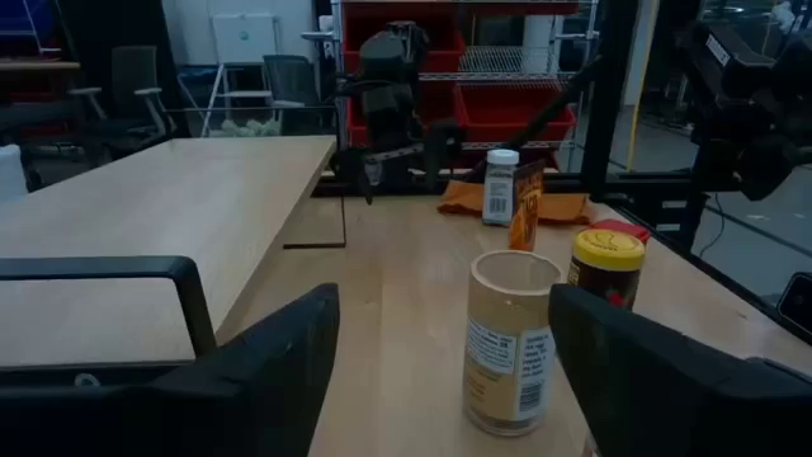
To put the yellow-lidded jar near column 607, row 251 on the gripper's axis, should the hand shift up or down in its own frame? down
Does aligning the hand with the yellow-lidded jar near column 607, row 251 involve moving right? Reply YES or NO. YES
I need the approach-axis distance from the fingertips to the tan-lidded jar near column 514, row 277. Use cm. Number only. 15.2
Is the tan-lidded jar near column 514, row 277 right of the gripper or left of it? right
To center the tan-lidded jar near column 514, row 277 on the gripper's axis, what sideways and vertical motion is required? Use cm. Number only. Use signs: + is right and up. 6.0, -6.7
